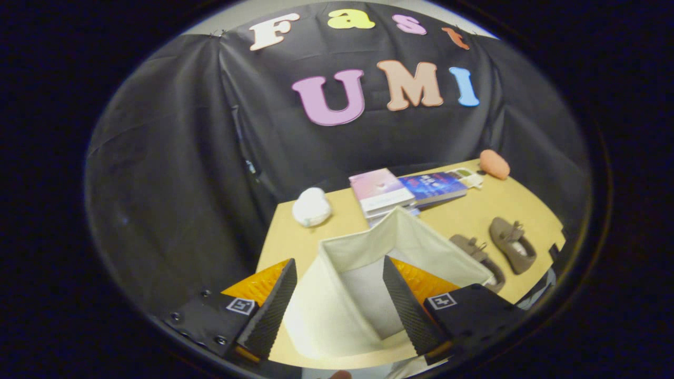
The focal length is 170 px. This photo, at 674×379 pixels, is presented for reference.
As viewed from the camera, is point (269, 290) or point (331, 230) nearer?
point (269, 290)

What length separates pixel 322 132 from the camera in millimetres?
768

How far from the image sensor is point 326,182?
92.6cm

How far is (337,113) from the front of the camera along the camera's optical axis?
2.356 ft

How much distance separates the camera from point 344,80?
0.621 metres

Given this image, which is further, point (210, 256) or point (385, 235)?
point (210, 256)

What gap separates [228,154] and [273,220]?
0.403 metres

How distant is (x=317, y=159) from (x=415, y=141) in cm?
52.8

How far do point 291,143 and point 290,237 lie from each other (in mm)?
511

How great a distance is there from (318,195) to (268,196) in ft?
1.313

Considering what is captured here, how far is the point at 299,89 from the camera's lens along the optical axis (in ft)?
2.062

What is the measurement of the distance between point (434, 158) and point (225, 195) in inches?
43.21

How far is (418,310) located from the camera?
0.202ft

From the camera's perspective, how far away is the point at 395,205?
0.494 meters

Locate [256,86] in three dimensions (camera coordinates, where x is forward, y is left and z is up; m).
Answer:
(0.577, 0.402, 0.594)

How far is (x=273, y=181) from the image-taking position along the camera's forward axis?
88.0 cm

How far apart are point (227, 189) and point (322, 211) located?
0.453 metres

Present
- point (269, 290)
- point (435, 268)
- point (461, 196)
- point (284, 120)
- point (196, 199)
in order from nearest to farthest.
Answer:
point (269, 290) < point (435, 268) < point (196, 199) < point (461, 196) < point (284, 120)

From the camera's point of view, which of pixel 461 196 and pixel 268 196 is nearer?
pixel 461 196

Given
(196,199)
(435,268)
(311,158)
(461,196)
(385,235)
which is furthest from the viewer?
(311,158)

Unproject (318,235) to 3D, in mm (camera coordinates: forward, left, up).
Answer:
(552, 75, -146)

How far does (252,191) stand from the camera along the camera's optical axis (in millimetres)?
812

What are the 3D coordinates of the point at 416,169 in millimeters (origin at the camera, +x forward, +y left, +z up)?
(911, -426, 178)
